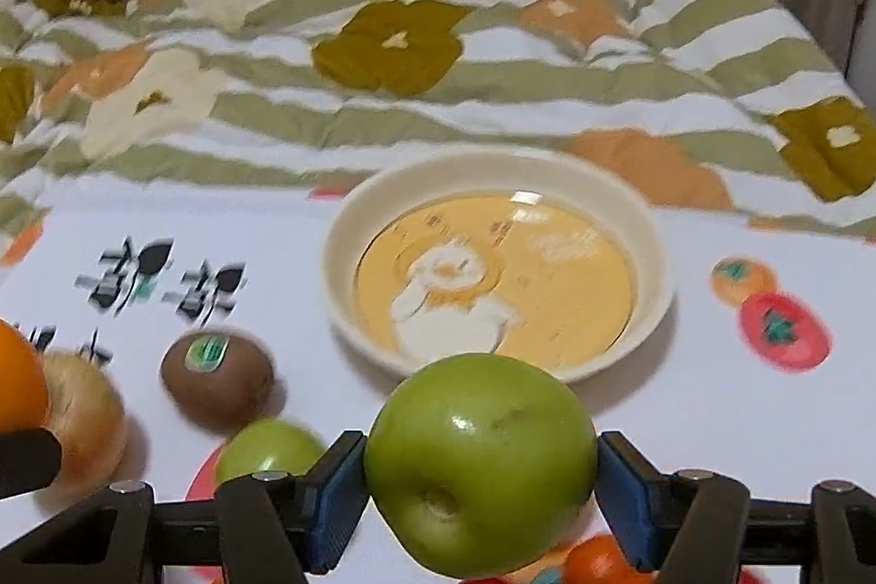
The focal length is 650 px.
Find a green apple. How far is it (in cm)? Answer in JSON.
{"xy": [481, 470], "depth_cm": 11.9}
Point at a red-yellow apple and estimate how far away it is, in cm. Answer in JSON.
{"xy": [92, 422], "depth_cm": 26.1}
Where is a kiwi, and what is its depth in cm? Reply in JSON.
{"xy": [216, 378], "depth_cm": 29.7}
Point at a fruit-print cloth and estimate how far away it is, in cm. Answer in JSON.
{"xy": [862, 400], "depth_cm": 32.3}
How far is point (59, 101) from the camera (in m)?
0.932
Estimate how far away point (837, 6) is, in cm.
119.7
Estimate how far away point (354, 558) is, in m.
0.269
